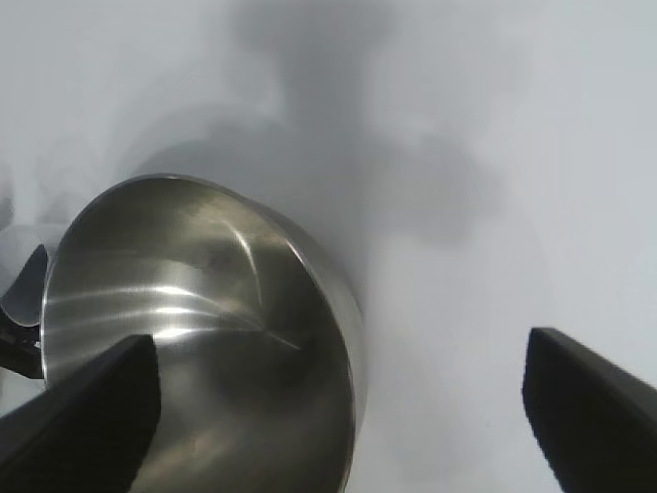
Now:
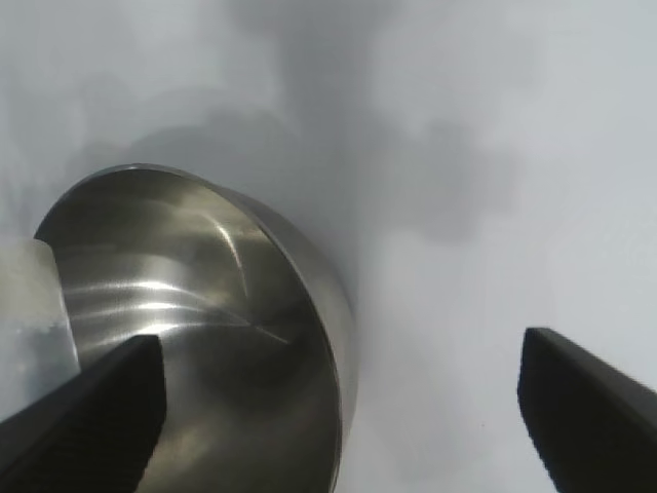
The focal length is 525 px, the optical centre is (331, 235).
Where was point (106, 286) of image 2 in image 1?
[125, 289]
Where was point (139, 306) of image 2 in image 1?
[155, 310]
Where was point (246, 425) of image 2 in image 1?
[257, 428]
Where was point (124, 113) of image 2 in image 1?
[145, 126]
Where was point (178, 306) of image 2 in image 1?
[192, 311]
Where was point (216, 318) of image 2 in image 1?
[228, 324]
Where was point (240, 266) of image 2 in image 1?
[256, 272]
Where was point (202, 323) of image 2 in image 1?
[215, 327]
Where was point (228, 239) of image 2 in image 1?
[245, 246]
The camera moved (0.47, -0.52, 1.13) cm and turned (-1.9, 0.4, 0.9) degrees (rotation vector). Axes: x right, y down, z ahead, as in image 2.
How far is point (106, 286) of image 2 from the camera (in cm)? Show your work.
Same point in image 1: (125, 289)
Lens distortion: small
Without the rotation = (125, 289) rotated by (1.9, -0.4, -0.9) degrees = (122, 275)
Shift in x = 122 - 106 = 16 px
Pixels from centre = 122 - 331 = -209 px
Depth = (focal length * move right - pixels from centre * move ahead) / shift = (525 * 0.47 - (-209) * 1.13) / 16 = (246.75 - (-236.17)) / 16 = 482.92 / 16 = 30.2 cm
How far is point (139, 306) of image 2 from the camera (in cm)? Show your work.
Same point in image 1: (155, 310)
Lens distortion: small
Without the rotation = (155, 310) rotated by (1.9, -0.4, -0.9) degrees = (153, 295)
Shift in x = 153 - 139 = 14 px
Pixels from centre = 153 - 331 = -178 px
Depth = (focal length * move right - pixels from centre * move ahead) / shift = (525 * 0.47 - (-178) * 1.13) / 14 = (246.75 - (-201.14)) / 14 = 447.89 / 14 = 32.0 cm
